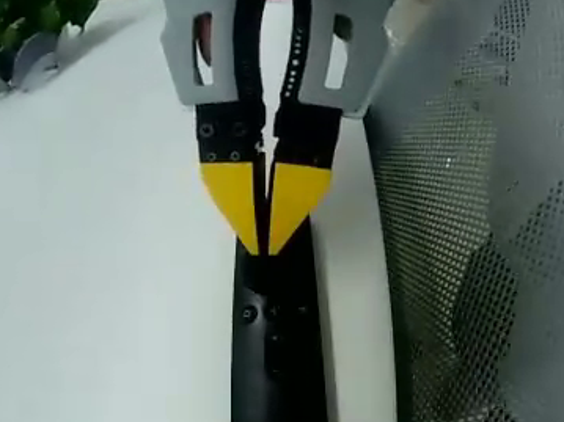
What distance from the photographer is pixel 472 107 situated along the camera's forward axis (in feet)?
0.504

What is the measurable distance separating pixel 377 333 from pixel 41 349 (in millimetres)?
177

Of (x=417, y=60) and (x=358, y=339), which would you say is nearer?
(x=358, y=339)

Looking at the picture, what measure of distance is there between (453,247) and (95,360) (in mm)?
188

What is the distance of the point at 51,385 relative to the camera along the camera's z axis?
12.1 centimetres

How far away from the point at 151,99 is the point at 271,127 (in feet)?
0.451

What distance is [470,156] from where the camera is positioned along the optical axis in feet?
0.497

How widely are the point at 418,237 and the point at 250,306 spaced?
0.100 meters

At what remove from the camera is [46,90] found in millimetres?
383

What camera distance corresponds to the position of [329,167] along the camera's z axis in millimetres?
116

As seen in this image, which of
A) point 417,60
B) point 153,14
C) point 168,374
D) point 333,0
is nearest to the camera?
point 333,0

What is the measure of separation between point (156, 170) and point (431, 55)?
20.2 centimetres

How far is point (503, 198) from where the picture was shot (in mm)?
127

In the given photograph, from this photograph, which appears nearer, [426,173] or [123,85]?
[426,173]

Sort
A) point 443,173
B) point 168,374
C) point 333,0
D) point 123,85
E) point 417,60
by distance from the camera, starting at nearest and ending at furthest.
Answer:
1. point 333,0
2. point 168,374
3. point 443,173
4. point 417,60
5. point 123,85

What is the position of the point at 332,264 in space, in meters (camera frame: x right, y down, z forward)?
(0.025, 0.026, 0.163)

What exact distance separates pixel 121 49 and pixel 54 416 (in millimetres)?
505

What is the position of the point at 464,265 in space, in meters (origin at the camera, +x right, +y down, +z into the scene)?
(0.087, 0.023, 0.140)

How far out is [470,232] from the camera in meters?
0.142

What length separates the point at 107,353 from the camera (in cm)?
13.4

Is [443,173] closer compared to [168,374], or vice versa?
[168,374]

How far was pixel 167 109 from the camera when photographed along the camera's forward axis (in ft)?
0.911

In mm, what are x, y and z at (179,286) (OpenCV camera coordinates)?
(-52, 37, 158)
